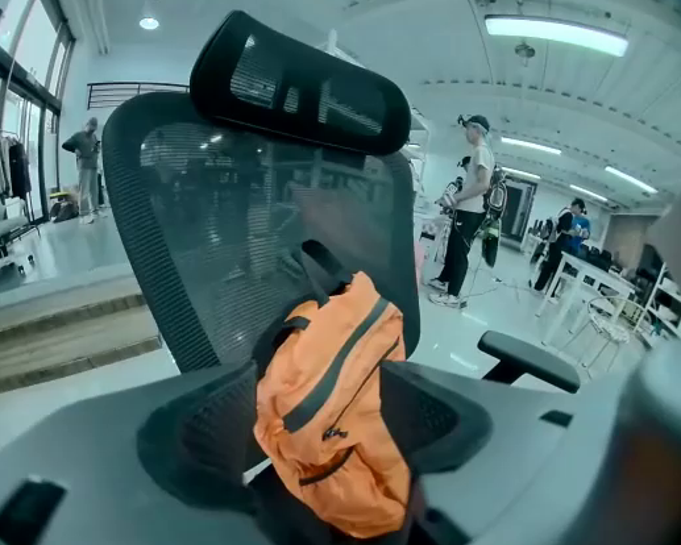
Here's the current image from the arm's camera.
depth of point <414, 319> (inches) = 16.7
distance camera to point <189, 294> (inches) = 6.6
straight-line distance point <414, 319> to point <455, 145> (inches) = 213.6
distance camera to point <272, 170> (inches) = 9.1
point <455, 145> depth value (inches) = 157.0
